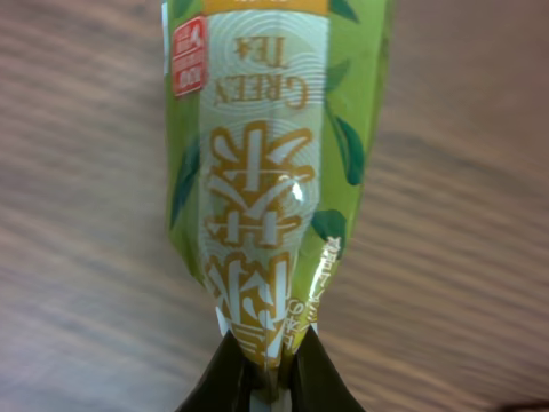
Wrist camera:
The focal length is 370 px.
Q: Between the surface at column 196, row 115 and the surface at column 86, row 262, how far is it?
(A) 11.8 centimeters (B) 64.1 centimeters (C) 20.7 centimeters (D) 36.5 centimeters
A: A
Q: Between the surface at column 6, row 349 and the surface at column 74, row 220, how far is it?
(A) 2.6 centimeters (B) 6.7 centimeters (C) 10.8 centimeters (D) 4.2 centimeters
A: B
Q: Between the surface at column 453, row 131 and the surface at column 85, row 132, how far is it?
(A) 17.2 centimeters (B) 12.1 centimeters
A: A
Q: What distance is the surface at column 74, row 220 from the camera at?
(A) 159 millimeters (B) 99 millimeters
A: A
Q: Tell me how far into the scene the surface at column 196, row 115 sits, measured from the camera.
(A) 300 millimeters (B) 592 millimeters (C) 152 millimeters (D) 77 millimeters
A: D
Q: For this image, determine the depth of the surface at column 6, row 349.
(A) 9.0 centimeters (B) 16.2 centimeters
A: B
